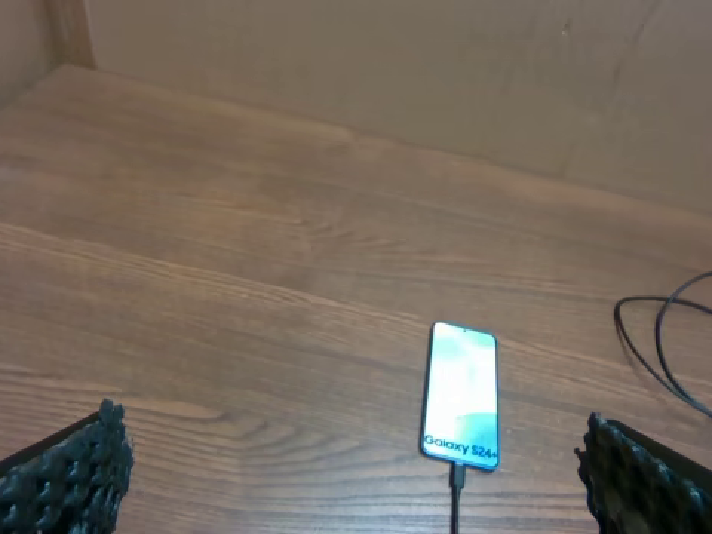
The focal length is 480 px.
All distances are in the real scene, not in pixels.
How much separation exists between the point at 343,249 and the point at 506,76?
0.377m

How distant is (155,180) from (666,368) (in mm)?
688

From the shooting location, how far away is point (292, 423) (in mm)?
447

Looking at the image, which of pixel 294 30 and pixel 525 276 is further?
pixel 294 30

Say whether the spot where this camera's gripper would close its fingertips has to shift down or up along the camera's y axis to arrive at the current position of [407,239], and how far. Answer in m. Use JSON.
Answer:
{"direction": "up", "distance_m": 0.071}

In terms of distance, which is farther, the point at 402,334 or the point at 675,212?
the point at 675,212

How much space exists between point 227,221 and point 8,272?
23.9cm

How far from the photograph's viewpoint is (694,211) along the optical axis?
0.827m

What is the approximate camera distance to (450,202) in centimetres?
72.3

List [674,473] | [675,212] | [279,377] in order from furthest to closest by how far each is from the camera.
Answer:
[675,212], [279,377], [674,473]

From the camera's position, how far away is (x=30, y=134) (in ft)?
2.177

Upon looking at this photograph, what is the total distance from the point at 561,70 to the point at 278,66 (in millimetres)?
432

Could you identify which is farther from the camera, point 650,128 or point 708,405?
point 650,128

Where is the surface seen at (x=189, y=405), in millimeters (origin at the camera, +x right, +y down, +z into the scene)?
(-153, 127, 442)

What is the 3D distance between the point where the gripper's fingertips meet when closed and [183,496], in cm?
36.0

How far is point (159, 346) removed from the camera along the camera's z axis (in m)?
0.478

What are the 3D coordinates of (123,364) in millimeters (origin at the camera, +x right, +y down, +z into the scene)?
(-221, 92, 458)

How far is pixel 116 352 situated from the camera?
465mm

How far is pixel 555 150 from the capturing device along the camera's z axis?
0.794 metres

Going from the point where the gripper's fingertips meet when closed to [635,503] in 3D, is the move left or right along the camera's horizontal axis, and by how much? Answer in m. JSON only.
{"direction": "right", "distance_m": 0.047}

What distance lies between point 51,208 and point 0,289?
129 millimetres

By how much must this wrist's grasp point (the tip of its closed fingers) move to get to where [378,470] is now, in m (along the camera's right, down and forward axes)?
(0.021, 0.149, 0.335)

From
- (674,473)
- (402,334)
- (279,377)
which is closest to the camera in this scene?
(674,473)

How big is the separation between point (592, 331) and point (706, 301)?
0.712 ft

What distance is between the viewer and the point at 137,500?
382 millimetres

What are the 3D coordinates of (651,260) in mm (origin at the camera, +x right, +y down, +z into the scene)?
(442, -10, 710)

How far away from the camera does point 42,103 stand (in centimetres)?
71.9
